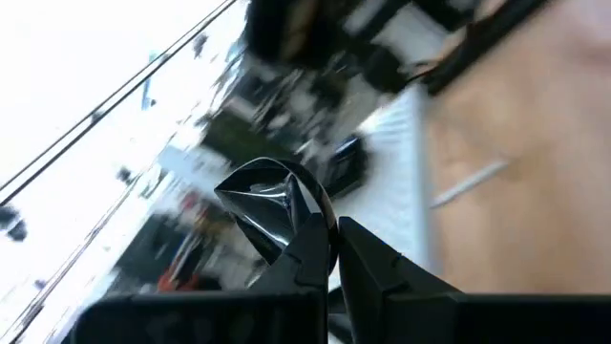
Query: How far into the scene is the spot at pixel (537, 150), counting from the camera? In feet, please. Return JSON.
Result: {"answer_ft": 1.1}
Query: How far into the scene is the spot at pixel (593, 105), counting from the camera? In feet, please. Return JSON.
Result: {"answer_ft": 1.0}
Query: How far into the scene is the spot at pixel (191, 270), counting from the camera? In feet, please. Return JSON.
Result: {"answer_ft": 11.2}
Query: How far into the scene is the spot at pixel (203, 244), counting from the camera? In feet, please. Return JSON.
Result: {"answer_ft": 11.7}
Query: How far into the scene is the spot at pixel (15, 152), counting from the camera? In feet, please. Return JSON.
Result: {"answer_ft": 9.0}
Query: How far into the scene is the spot at pixel (169, 277), counting from the camera? In feet, please. Return JSON.
Result: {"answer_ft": 10.8}
Query: Measure the spot at pixel (15, 152) to the spot at pixel (191, 270), straight line. In feet, please. Return JSON.
Result: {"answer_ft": 6.4}
Query: How far off is the spot at pixel (585, 273) from whoever took this picture? In feet, please. Return JSON.
Result: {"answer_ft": 0.8}
